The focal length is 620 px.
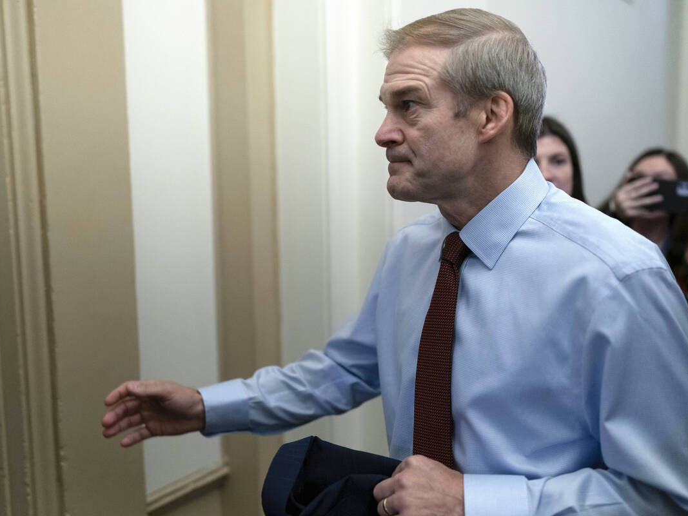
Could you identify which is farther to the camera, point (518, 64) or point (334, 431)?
point (334, 431)

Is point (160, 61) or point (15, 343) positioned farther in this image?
point (160, 61)

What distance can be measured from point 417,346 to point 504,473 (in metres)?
0.23

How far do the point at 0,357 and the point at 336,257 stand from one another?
76cm

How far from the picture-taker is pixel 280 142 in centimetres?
150

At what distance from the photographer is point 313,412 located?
3.74 ft

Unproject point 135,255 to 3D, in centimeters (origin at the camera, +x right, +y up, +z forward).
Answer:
(-41, 0, 121)

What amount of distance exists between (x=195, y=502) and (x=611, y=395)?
104cm

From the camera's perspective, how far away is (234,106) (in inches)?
57.5

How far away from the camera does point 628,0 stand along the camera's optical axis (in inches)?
98.1

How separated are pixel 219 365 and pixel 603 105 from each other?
183cm

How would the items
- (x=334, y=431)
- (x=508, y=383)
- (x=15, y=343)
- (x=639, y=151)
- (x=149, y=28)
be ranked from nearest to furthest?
(x=508, y=383) < (x=15, y=343) < (x=149, y=28) < (x=334, y=431) < (x=639, y=151)

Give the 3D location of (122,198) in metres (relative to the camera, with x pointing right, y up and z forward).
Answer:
(-0.41, 0.11, 1.14)

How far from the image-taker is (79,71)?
3.43 ft

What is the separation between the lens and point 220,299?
4.93 ft

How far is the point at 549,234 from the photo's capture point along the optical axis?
911mm

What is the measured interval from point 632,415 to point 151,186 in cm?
98

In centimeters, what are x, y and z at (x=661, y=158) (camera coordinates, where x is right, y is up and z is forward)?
(101, 32, 199)

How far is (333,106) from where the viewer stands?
1470 mm

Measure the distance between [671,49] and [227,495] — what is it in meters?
2.92

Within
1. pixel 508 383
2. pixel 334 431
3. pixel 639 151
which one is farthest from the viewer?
pixel 639 151

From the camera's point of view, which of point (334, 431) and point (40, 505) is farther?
point (334, 431)

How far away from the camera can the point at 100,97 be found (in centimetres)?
109
